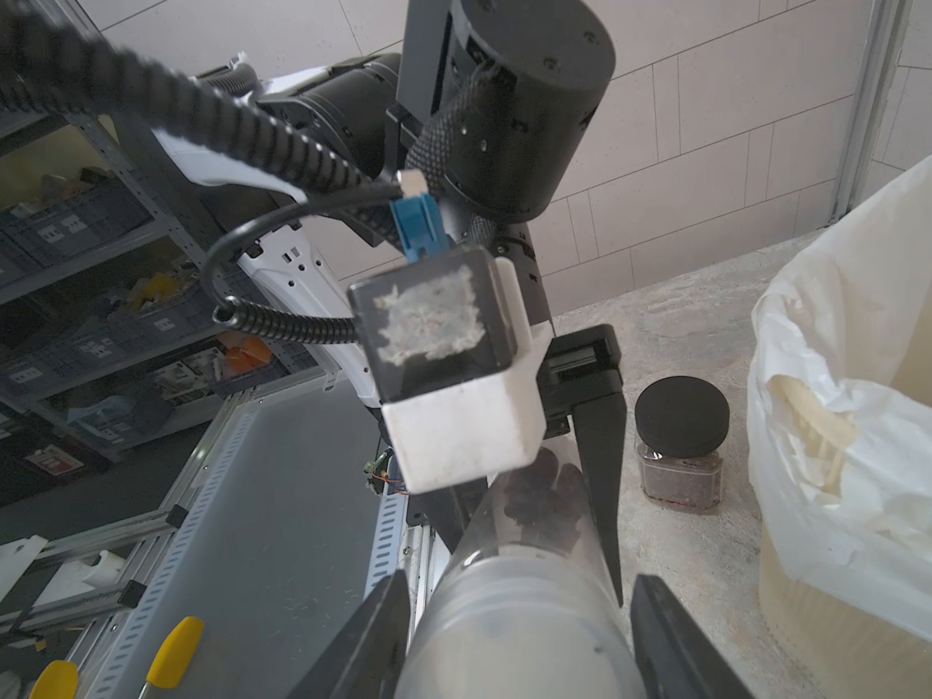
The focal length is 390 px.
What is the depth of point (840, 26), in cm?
55.9
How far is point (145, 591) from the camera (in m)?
0.572
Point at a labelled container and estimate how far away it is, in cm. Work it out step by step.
Position in the image: (682, 411)
Opposite edges: (682, 376), (682, 509)
Size in pixels = 509 − 376 = 133 px
Actual size ≈ 13.3 cm
Distance from the camera = focal length × actual size / size in pixels = 390 × 13.3 / 133 = 39.0 cm
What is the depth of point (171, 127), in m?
0.081
